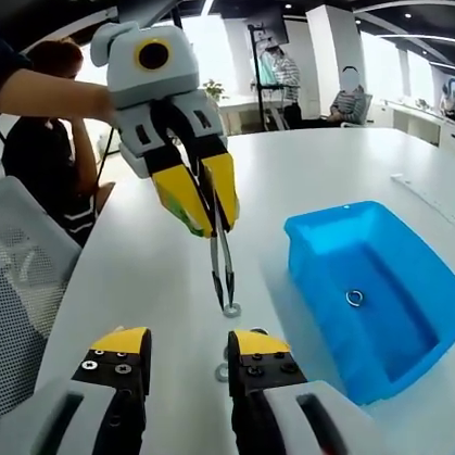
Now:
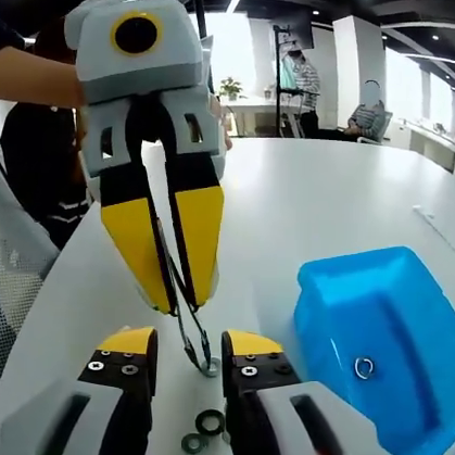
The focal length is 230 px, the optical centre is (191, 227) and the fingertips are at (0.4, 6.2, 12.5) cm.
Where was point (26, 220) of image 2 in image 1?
[50, 223]
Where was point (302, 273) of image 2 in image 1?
[288, 225]
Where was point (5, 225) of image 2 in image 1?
[33, 228]
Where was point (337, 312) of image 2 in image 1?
[325, 258]
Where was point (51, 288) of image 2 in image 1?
[80, 279]
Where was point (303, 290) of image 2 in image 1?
[292, 240]
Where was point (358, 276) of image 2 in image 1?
[338, 227]
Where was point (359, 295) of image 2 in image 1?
[343, 245]
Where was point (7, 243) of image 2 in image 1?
[35, 244]
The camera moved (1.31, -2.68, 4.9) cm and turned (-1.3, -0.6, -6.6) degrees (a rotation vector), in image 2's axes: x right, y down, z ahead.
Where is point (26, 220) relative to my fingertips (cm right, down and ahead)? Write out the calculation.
In image 1: (50, 223)
Lens distortion: too large to triangulate
Depth ≈ 23.4 cm
Right of the camera ≈ -20.6 cm
Down from the camera ≈ -0.8 cm
From the fingertips = (right, down, depth) − fingertips = (-20.6, -0.8, 23.4) − (0.4, 6.2, 12.5) = (-21.0, -7.0, 10.9) cm
Between the fingers? no
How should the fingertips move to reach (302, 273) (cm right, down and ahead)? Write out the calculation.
In image 1: (288, 225)
Lens distortion: too large to triangulate
Depth ≈ 13.6 cm
Right of the camera ≈ 7.3 cm
Down from the camera ≈ 3.0 cm
From the fingertips = (right, down, depth) − fingertips = (7.3, 3.0, 13.6) − (0.4, 6.2, 12.5) = (6.9, -3.2, 1.1) cm
Between the fingers? no
